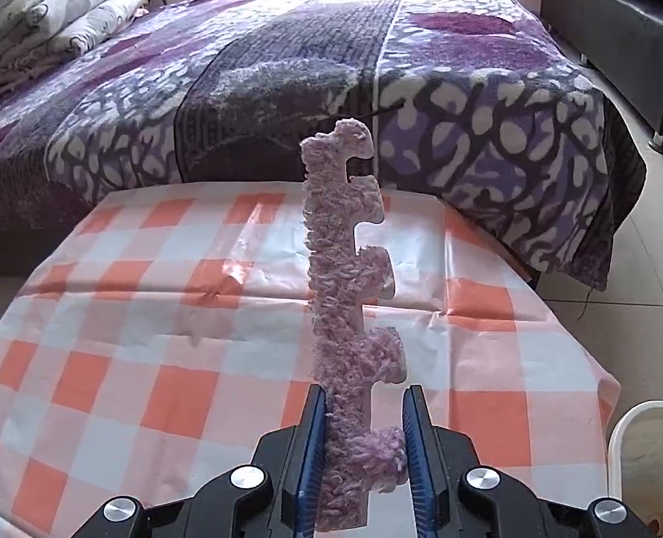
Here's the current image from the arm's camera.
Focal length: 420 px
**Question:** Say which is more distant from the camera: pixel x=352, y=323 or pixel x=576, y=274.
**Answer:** That's pixel x=576, y=274.

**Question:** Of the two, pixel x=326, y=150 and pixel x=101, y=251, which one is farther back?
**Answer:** Pixel x=101, y=251 is the farther one.

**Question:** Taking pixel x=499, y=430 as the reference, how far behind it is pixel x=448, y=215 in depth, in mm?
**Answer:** Approximately 174 mm.

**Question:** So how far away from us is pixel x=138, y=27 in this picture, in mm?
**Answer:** Around 1344 mm.

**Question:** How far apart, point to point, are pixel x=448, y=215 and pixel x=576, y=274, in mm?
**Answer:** About 204 mm apart.

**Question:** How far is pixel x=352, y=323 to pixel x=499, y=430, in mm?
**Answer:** ~178 mm

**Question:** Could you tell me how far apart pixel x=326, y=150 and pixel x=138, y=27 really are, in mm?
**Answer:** Close to 1694 mm.

